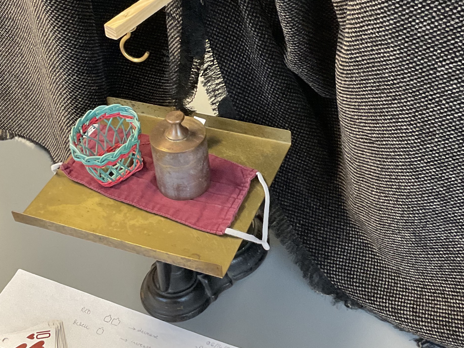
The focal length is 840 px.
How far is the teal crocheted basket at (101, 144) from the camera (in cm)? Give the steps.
Opposite edges: (105, 105), (106, 185)
True size ≈ 7.4 cm
Size in pixels = √((106 − 105)² + (185 − 105)²) = 80 px
Distance from the camera = focal length × true size / size in pixels = 840 × 7.4 / 80 = 77.7 cm
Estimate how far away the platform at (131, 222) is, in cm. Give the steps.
Opposite edges: (14, 213), (226, 272)
True size ≈ 20.3 cm
Size in pixels = √((226 − 14)² + (272 − 213)²) = 220 px
Distance from the camera = focal length × true size / size in pixels = 840 × 20.3 / 220 = 77.5 cm
